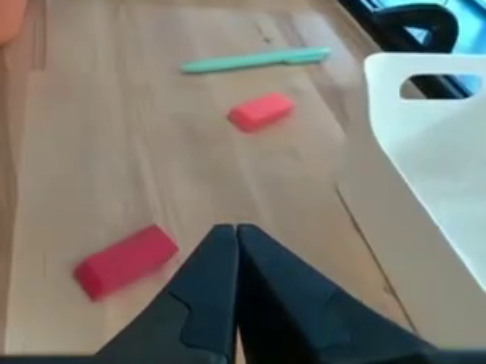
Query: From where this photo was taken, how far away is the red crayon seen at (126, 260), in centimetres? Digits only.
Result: 25.0
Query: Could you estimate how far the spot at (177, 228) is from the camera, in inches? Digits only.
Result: 11.1
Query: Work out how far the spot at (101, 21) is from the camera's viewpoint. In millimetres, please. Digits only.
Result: 436
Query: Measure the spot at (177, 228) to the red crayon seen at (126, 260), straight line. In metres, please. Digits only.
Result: 0.041
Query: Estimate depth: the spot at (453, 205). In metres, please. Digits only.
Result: 0.339
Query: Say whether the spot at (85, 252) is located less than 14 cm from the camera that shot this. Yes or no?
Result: no
